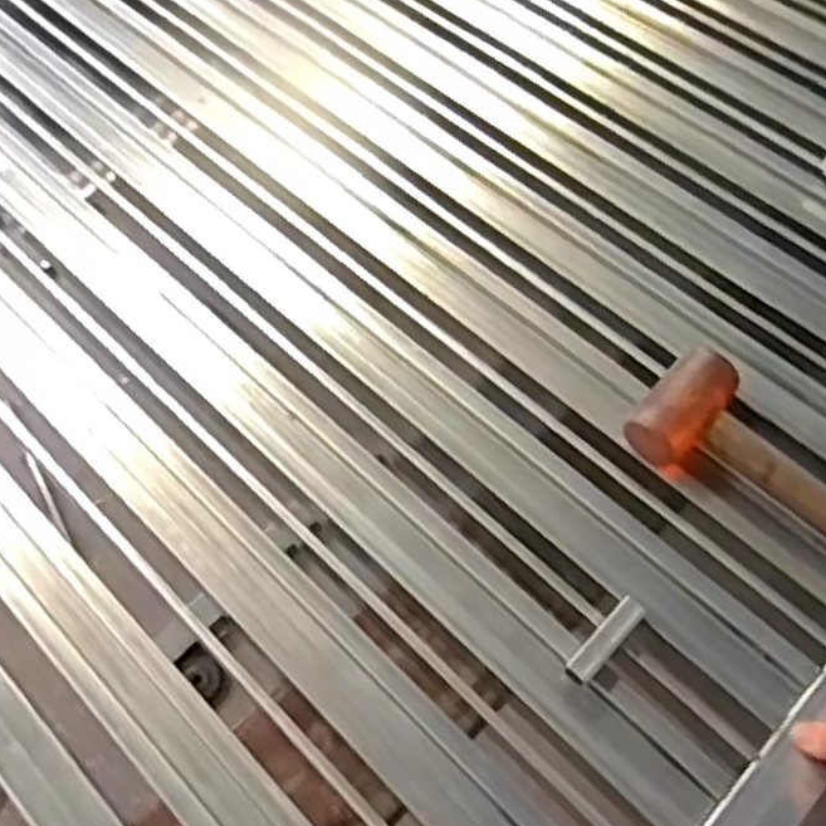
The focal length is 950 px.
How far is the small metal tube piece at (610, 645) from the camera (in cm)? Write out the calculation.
Opposite edges: (639, 603), (572, 680)
True size: about 8.3 cm
Size in pixels = sqrt((639 - 572)^2 + (680 - 603)^2) = 102 px
Distance = focal length * true size / size in pixels = 950 * 8.3 / 102 = 77.3 cm
